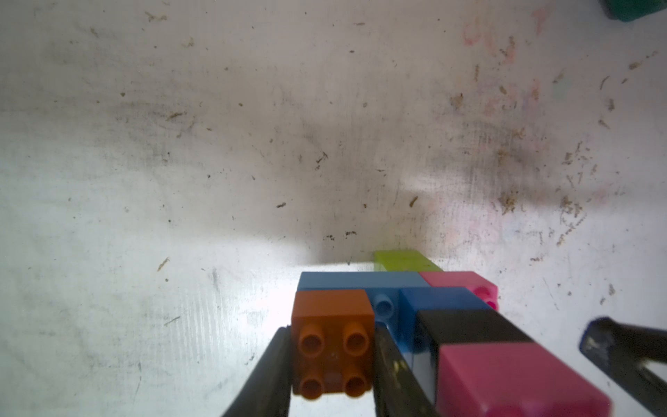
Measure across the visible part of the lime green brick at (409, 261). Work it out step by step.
Physical size ≈ 3.8 cm
Edges: (374, 261), (430, 261)
Size in the image = 430 − 374 = 56 px
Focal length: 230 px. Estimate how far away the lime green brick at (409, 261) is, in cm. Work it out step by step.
Distance = focal length × physical size / size in the image = 230 × 3.8 / 56 = 15.6 cm
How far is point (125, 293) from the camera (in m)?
0.153
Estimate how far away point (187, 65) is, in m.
0.142
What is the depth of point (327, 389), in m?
0.088
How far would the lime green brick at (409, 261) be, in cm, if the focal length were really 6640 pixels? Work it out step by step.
Distance = focal length × physical size / size in the image = 6640 × 3.8 / 56 = 450.6 cm
